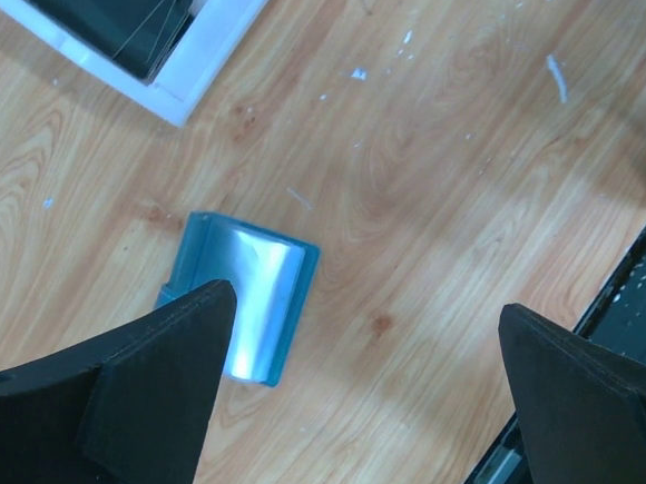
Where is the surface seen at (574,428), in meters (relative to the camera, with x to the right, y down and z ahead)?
(0.051, 0.038, 0.092)

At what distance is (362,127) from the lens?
32.9 cm

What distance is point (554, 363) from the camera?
10.2 cm

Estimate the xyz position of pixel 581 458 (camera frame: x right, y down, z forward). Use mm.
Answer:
(50, 42, 88)

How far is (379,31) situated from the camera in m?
0.33

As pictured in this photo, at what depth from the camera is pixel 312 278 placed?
0.33 meters

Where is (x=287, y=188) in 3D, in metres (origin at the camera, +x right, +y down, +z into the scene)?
(-0.023, -0.037, 0.335)

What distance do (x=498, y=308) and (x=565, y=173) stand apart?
0.344 feet

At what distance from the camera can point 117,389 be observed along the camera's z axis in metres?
0.09

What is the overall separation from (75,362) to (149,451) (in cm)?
2.5

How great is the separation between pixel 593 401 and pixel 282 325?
0.827ft

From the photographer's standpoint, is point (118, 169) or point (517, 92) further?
point (118, 169)

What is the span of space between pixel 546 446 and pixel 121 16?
33.7 cm

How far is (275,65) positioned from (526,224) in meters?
0.20

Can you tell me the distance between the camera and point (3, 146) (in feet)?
1.14

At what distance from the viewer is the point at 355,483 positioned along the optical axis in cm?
34.1

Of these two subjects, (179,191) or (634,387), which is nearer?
(634,387)

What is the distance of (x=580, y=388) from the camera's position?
8.9 cm

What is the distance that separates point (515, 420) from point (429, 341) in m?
0.09

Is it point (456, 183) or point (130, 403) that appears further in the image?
point (456, 183)

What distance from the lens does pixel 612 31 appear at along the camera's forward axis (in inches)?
12.34
